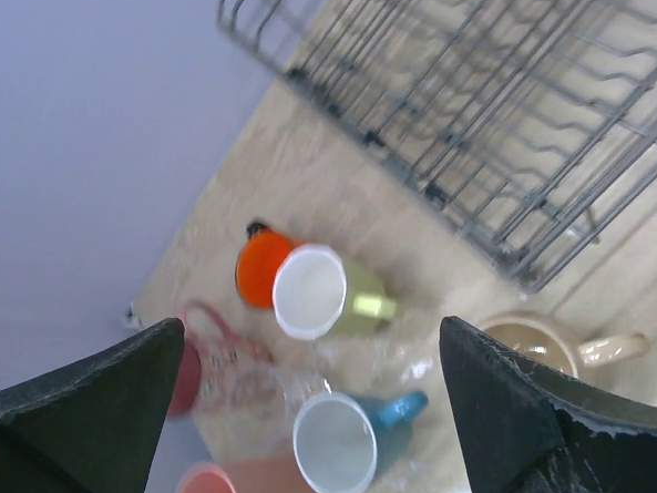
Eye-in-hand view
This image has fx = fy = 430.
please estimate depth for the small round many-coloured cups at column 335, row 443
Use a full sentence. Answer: In this image, the depth of the small round many-coloured cups at column 335, row 443 is roughly 40.9 cm.
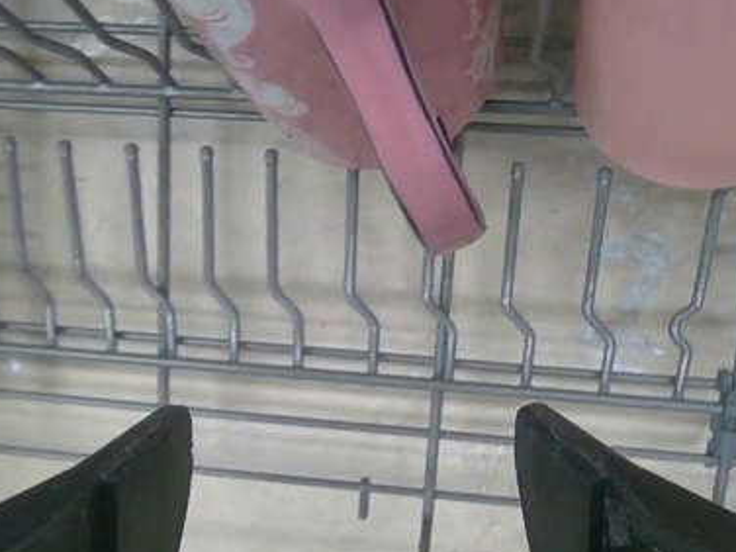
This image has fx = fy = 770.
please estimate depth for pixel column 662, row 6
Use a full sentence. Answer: In this image, the depth of pixel column 662, row 6 is roughly 19.3 cm.
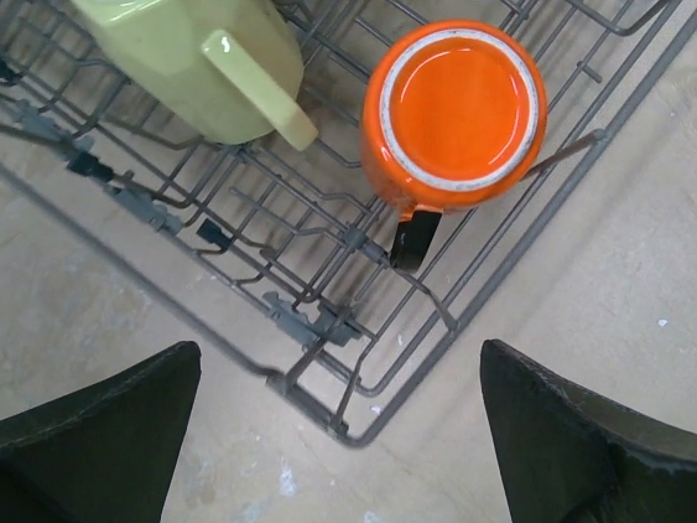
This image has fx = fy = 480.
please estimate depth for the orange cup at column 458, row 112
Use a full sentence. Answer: In this image, the depth of the orange cup at column 458, row 112 is roughly 21.1 cm.
